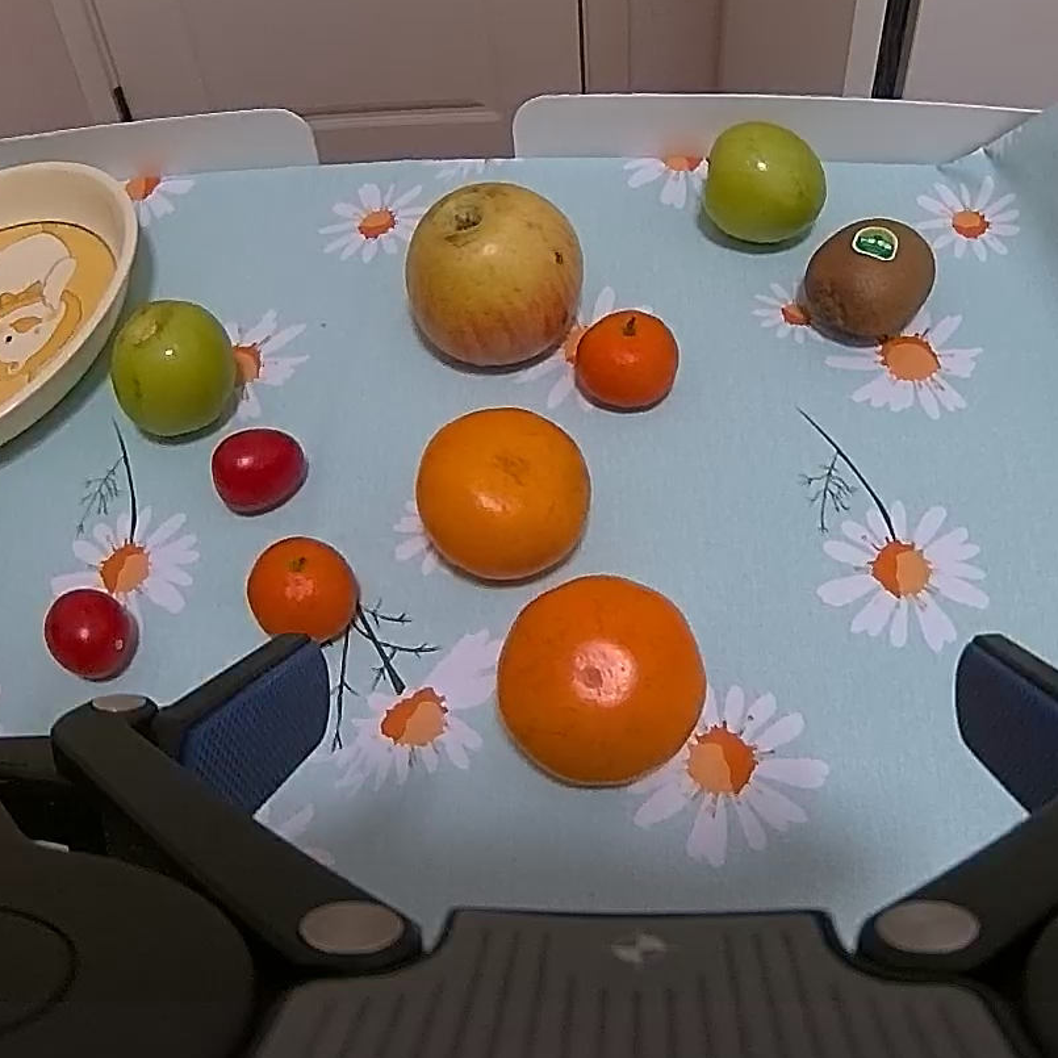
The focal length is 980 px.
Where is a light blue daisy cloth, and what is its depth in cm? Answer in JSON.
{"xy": [950, 444], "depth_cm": 37.5}
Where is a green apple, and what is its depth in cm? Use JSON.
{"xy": [174, 366], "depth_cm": 34.7}
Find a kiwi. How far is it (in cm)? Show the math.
Pixel: (868, 280)
Opposite edges: (818, 247), (916, 314)
Apparent span = √((916 - 818)² + (314 - 247)²) = 119 px
Real span ≈ 4.9 cm
Depth = focal length × real span / apparent span = 980 × 4.9 / 119 = 40.4 cm
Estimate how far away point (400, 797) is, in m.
0.288
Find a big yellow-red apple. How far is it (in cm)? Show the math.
Pixel: (496, 274)
Opposite edges: (494, 182), (494, 371)
Apparent span = 371 - 182 = 189 px
Real span ≈ 7.5 cm
Depth = focal length × real span / apparent span = 980 × 7.5 / 189 = 38.9 cm
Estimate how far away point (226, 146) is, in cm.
46.9
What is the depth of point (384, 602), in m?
0.332
